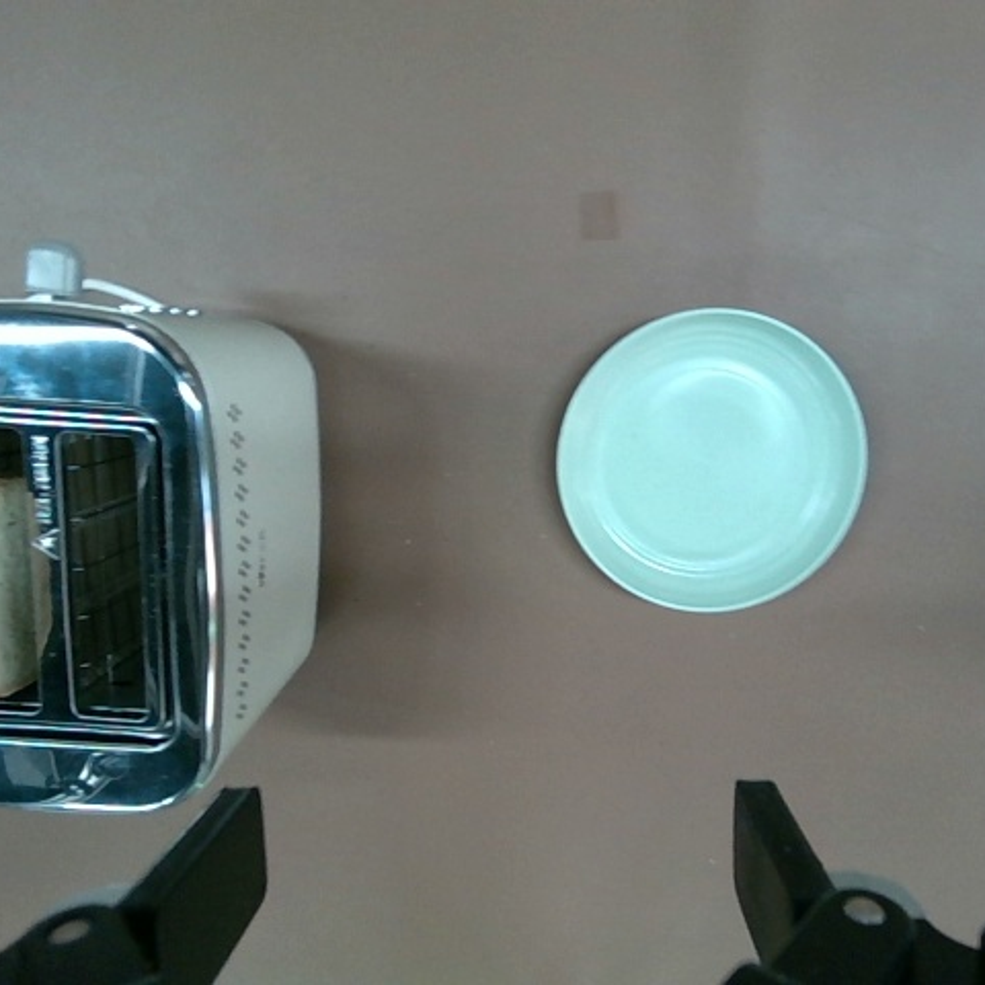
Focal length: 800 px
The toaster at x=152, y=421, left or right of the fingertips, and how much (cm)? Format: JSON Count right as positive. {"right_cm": -16.9}
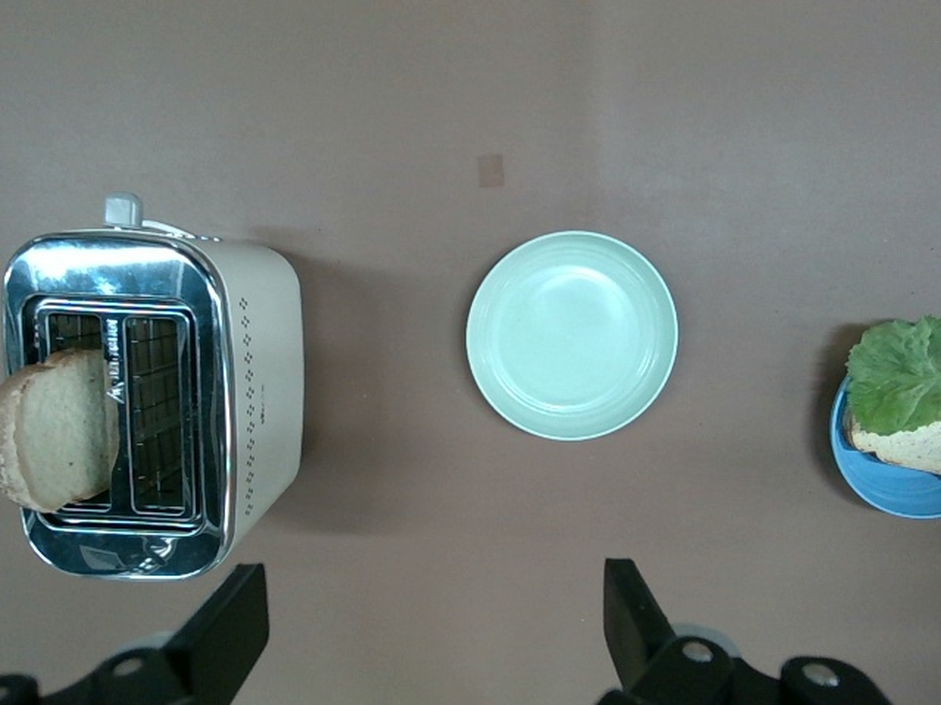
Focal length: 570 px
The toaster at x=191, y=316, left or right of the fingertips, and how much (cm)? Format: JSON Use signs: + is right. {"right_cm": -17.8}
